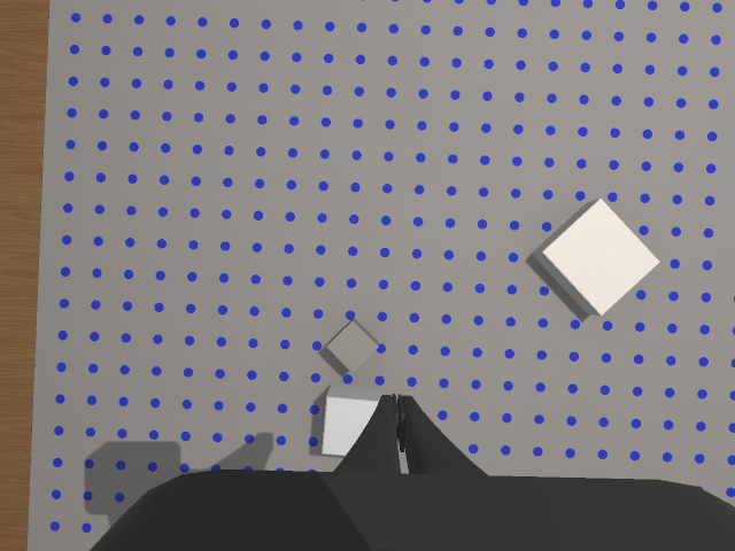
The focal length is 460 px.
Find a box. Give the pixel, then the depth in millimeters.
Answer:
[595, 257], 410 millimeters

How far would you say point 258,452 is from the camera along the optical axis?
0.442 m

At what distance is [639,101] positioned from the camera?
1.442 ft

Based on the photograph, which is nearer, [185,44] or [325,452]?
[325,452]

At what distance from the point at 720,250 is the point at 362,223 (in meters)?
0.342

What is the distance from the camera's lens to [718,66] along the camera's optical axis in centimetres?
43.9

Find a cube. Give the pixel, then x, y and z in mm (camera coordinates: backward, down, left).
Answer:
[353, 344], at (-409, 62, 13)

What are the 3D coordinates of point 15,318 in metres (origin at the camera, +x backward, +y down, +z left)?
(-1.054, 0.099, 0.805)

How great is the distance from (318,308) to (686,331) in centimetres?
35.1

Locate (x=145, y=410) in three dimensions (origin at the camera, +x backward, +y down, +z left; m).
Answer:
(-0.443, 0.130, 0.214)

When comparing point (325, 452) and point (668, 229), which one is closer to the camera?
point (325, 452)

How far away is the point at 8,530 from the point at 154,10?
1205 millimetres

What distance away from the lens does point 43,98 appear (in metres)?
1.054

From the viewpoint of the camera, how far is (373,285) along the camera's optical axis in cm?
44.2

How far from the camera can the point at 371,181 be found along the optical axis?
1.450ft

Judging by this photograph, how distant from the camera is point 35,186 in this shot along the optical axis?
105.4cm

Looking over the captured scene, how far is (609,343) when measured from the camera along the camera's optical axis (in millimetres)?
439

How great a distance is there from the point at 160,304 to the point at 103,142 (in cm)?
16.5
